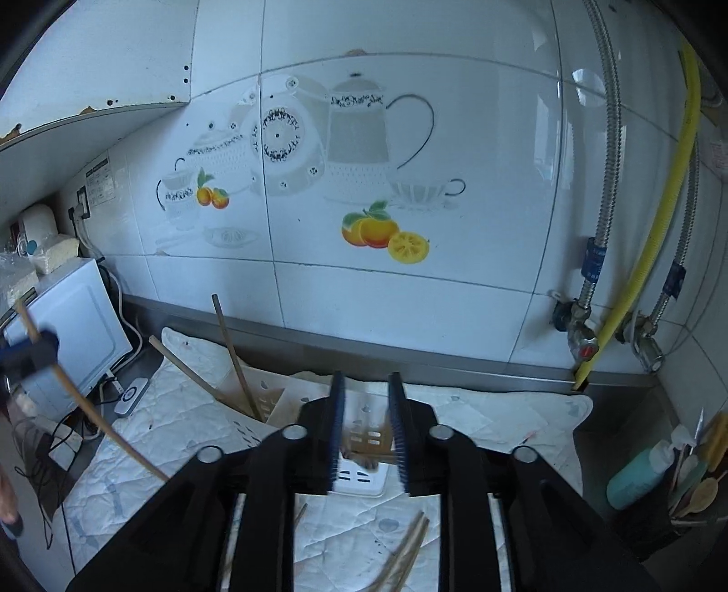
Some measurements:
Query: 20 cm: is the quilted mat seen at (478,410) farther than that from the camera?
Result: Yep
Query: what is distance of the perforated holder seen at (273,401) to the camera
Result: 31.0 cm
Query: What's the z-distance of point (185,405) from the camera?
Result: 40.6 cm
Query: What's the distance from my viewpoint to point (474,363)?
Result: 35.6 cm
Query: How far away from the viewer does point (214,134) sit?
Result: 28.0 cm
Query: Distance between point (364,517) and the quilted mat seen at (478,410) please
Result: 21.2 cm
